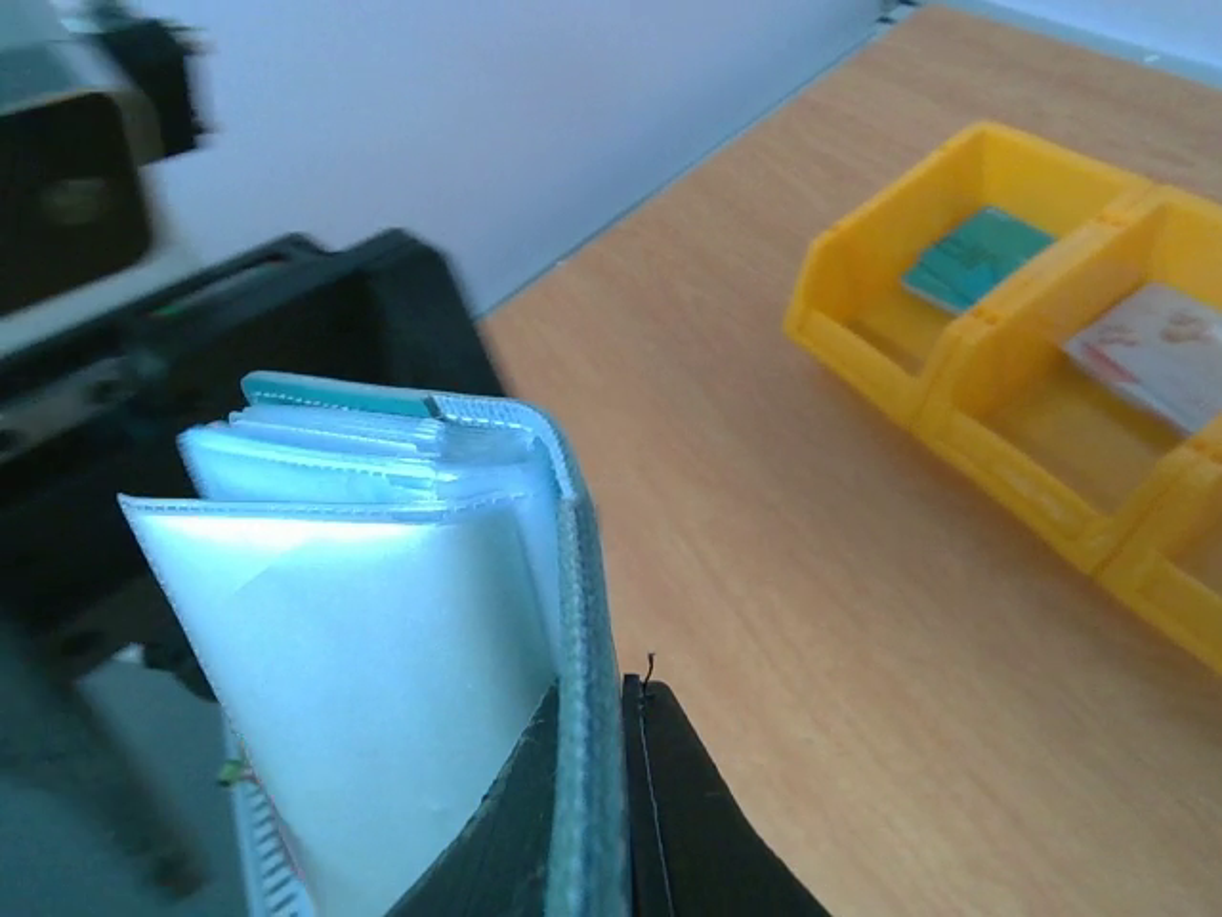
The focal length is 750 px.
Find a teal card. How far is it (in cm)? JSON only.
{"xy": [961, 268], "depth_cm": 49.1}
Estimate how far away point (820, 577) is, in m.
0.436
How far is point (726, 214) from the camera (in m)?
0.639
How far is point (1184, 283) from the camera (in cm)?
41.5
